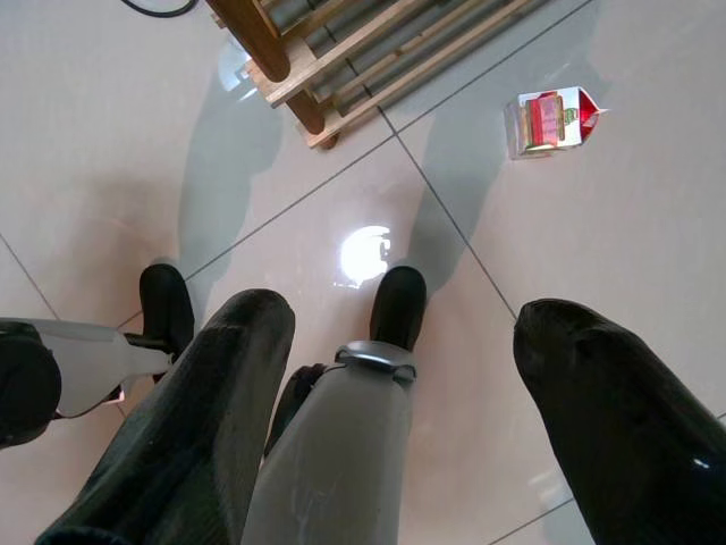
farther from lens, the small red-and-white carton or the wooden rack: small red-and-white carton
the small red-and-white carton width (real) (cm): 7.1
